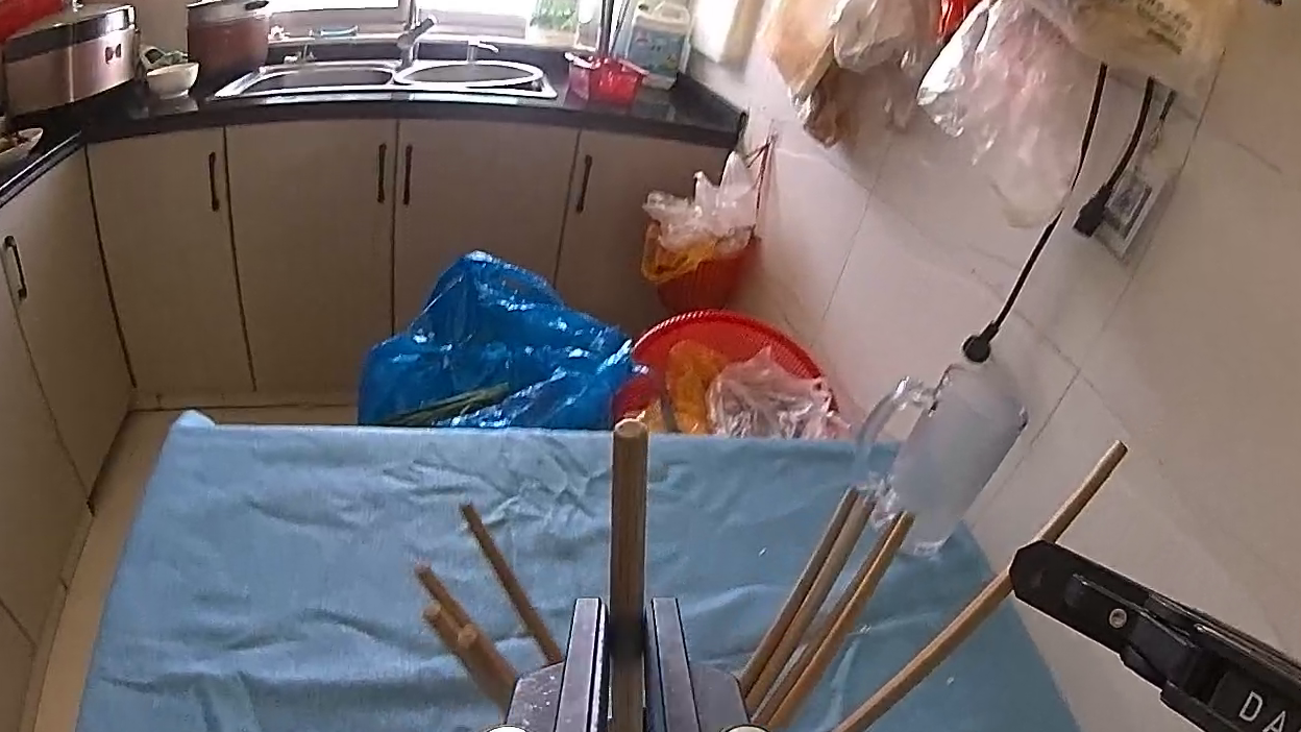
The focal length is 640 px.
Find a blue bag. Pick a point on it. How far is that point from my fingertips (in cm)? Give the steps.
Where the fingertips would meet: pixel (626, 618), depth ≈ 13.1 cm
Blue bag: pixel (495, 351), depth ≈ 80.5 cm
Forward = object depth − fingertip depth = 80.5 − 13.1 = 67.4 cm
Right of the fingertips ≈ -16.9 cm
Down from the fingertips ≈ -16.2 cm
Straight-line distance = √(forward² + right² + down²) = √(67.4² + (-16.9)² + (-16.2)²) = 71.3 cm
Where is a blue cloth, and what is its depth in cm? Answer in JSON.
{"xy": [264, 652], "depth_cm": 32.5}
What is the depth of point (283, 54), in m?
1.267
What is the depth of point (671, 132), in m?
1.219
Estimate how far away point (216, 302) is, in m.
1.221
